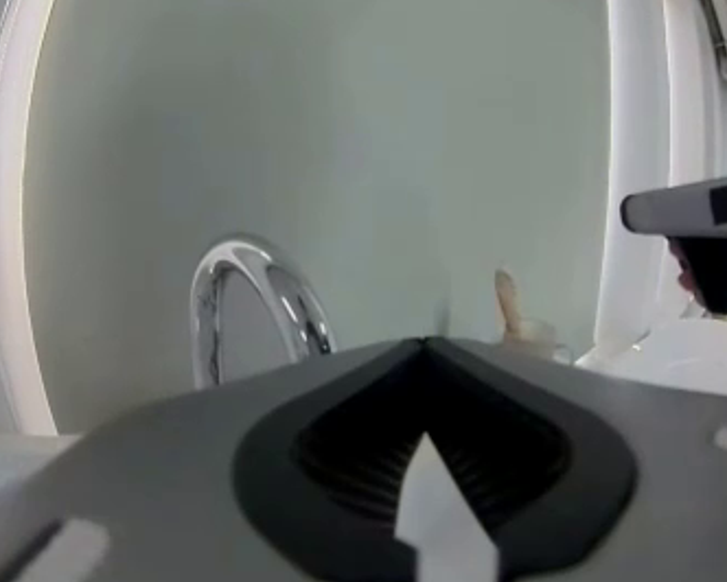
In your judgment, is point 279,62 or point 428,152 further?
point 428,152

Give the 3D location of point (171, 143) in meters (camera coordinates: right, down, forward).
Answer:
(-0.236, -0.160, 0.346)

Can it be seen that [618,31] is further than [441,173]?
Yes

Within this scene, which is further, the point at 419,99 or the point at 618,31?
the point at 618,31

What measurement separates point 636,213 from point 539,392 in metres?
0.142

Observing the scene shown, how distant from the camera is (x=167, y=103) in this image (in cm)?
32.6

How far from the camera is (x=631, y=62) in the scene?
771mm

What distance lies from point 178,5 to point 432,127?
0.439m

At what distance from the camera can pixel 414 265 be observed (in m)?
0.590

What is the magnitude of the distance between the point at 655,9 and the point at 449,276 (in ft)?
4.463

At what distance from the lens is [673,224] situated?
126 mm

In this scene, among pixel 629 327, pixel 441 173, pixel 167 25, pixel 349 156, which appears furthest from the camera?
pixel 629 327

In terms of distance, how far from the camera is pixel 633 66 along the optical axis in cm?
77.1

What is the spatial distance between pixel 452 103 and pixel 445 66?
7.3cm

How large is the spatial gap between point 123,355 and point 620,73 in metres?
1.597

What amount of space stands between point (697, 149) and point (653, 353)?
4.359ft

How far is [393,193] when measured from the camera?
0.520 meters

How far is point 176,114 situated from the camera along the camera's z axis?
13.20 inches

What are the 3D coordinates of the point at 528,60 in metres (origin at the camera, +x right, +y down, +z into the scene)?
(0.406, -0.550, 0.604)

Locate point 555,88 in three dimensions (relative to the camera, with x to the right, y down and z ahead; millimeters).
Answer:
(528, -531, 685)

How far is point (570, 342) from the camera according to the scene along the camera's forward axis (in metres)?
1.065

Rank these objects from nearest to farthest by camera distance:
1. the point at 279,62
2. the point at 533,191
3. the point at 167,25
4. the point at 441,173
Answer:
the point at 167,25 → the point at 279,62 → the point at 441,173 → the point at 533,191

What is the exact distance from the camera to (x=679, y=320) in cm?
117.0
